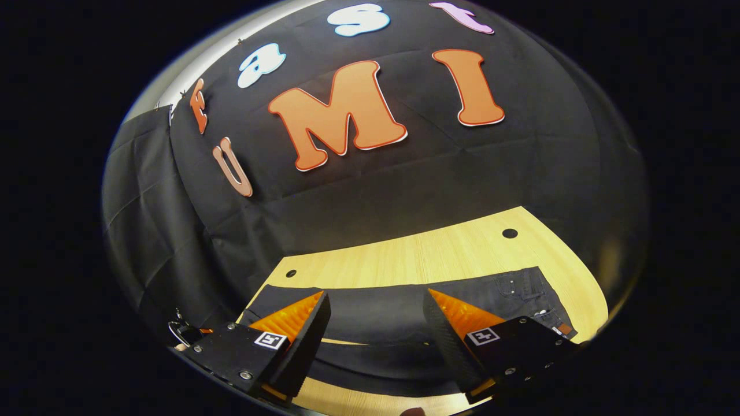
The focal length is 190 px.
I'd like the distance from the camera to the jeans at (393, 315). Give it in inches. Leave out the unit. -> 14.9
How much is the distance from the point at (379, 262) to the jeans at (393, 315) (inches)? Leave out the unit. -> 9.9
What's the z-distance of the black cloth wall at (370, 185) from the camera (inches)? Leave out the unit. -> 22.6
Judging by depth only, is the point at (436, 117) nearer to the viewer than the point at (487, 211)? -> yes
